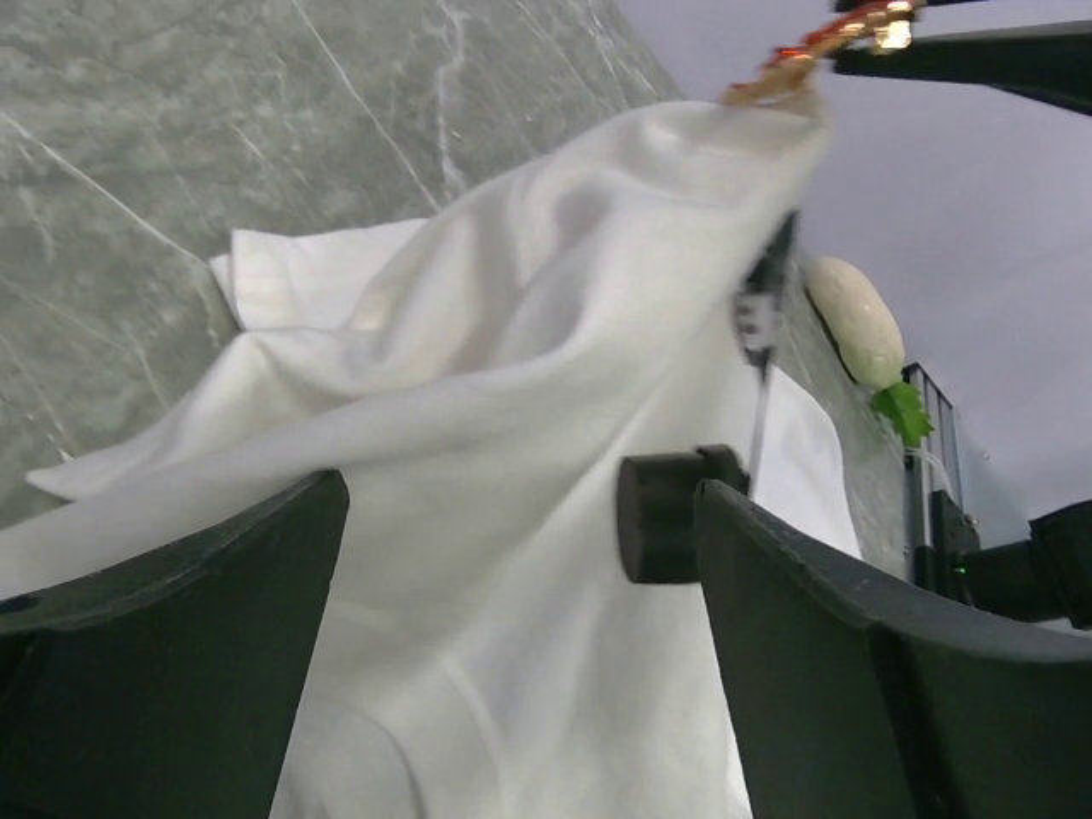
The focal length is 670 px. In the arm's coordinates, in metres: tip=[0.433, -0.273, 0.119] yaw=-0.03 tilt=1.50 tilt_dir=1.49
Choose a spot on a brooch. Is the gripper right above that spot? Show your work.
Brooch: pixel (821, 46)
Going straight down, the gripper lands at: (335, 604)
Gap right in the picture ≈ 0.014 m
Gap up in the picture ≈ 0.076 m
Picture right, in the arm's axes = (cos(yaw), sin(yaw)) = (cos(-0.03), sin(-0.03)) = (1.000, -0.030)
Picture up, in the arm's axes = (-sin(yaw), cos(yaw)) = (0.030, 1.000)
Move = gap right × picture right + gap up × picture up = 0.014 × (1.000, -0.030) + 0.076 × (0.030, 1.000) = (0.016, 0.076) m
Goal = tip + move = (0.433, -0.273) + (0.016, 0.076) = (0.449, -0.197) m
Length of the move = √(0.016² + 0.076²) = 0.078 m
Lined up (within 0.02 m)? 0.078 ≥ 0.02, so no
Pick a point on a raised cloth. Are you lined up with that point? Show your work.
Raised cloth: pixel (512, 393)
Going straight down, the gripper lands at: (335, 604)
Gap right in the picture ≈ -0.012 m (measured parallel to the ground, though from here the point appears right of the landing spot)
Gap up in the picture ≈ 0.014 m
Picture right, in the arm's axes = (cos(yaw), sin(yaw)) = (cos(-0.03), sin(-0.03)) = (1.000, -0.030)
Picture up, in the arm's axes = (-sin(yaw), cos(yaw)) = (0.030, 1.000)
Move = gap right × picture right + gap up × picture up = -0.012 × (1.000, -0.030) + 0.014 × (0.030, 1.000) = (-0.012, 0.014) m
Goal = tip + move = (0.433, -0.273) + (-0.012, 0.014) = (0.421, -0.259) m
Length of the move = √((-0.012)² + 0.014²) = 0.018 m
Lined up (within 0.02 m)? 0.018 < 0.02, so yes
